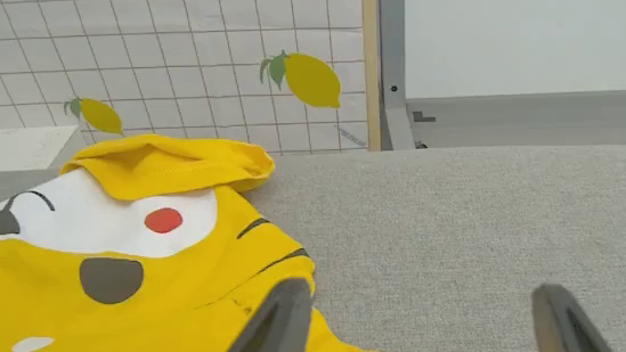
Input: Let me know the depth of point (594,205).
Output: 35.1 centimeters
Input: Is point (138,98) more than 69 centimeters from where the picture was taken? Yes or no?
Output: yes
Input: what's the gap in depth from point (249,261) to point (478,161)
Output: 9.1 centimeters
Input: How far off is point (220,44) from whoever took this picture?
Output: 85.9 centimeters
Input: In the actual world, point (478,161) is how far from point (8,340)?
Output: 30.7 centimeters
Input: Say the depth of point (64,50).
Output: 88.1 centimeters
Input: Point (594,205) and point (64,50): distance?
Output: 77.8 centimeters
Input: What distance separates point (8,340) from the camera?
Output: 28.5 centimeters
